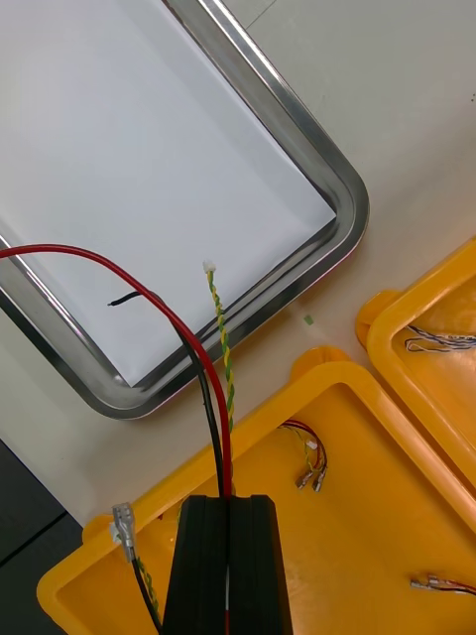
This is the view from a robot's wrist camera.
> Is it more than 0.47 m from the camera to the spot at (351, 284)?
no
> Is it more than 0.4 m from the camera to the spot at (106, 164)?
no
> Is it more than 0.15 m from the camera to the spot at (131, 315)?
yes
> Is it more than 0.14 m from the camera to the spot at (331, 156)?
yes
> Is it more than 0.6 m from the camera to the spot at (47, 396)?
no
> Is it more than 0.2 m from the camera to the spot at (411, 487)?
yes
